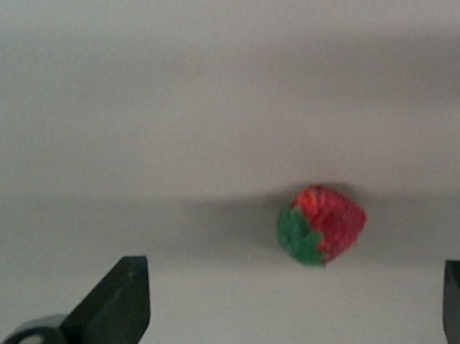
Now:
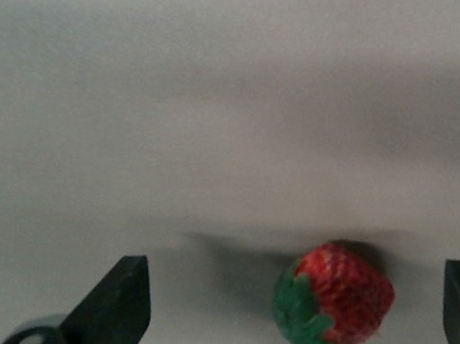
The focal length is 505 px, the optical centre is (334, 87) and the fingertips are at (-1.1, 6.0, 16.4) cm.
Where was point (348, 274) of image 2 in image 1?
[330, 203]
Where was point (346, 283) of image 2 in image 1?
[329, 209]
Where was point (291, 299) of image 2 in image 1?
[290, 225]
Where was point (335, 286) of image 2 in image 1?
[321, 212]
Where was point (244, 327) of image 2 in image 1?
[252, 253]
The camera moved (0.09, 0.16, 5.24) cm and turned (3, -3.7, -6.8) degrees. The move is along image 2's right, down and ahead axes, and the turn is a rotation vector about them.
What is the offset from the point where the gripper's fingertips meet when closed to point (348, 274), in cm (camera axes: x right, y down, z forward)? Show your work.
Same point in image 1: (330, 203)
Lens distortion: small
Corrected for the turn = (330, 203) rotated by (-3, 3.7, 6.8) degrees = (347, 232)
Shift in y = 232 - 274 = -42 px
Pixels from centre = 232 - 87 = 145 px
Depth = (focal length * move down - pixels from centre * move ahead) / shift = (505 * 0.16 - 145 * 5.24) / (-42) = (80.8 - 759.8) / (-42) = -679 / (-42) = 16.2 cm
Right of the camera = (x - centre x) * depth / focal length = (348 - 334) * 16.2 / 505 = 0.4 cm
Down from the camera = (y - centre y) * depth / focal length = (274 - 87) * 16.2 / 505 = 6.0 cm
Offset = (right, down, depth) - fingertips = (0.4, 6.0, 16.2) - (-1.1, 6.0, 16.4) = (1.5, 0.0, -0.2) cm
Between the fingers? yes
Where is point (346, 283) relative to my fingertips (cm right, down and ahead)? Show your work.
Same point in image 1: (329, 209)
Lens distortion: small
Corrected for the turn = (329, 209) rotated by (-3, 3.7, 6.8) degrees = (346, 238)
Shift in y = 238 - 283 = -45 px
Pixels from centre = 238 - 87 = 151 px
Depth = (focal length * move down - pixels from centre * move ahead) / shift = (505 * 0.16 - 151 * 5.24) / (-45) = (80.8 - 791.24) / (-45) = -710.44 / (-45) = 15.8 cm
Right of the camera = (x - centre x) * depth / focal length = (346 - 334) * 15.8 / 505 = 0.4 cm
Down from the camera = (y - centre y) * depth / focal length = (283 - 87) * 15.8 / 505 = 6.1 cm
Offset = (right, down, depth) - fingertips = (0.4, 6.1, 15.8) - (-1.1, 6.0, 16.4) = (1.5, 0.1, -0.6) cm
Between the fingers? yes
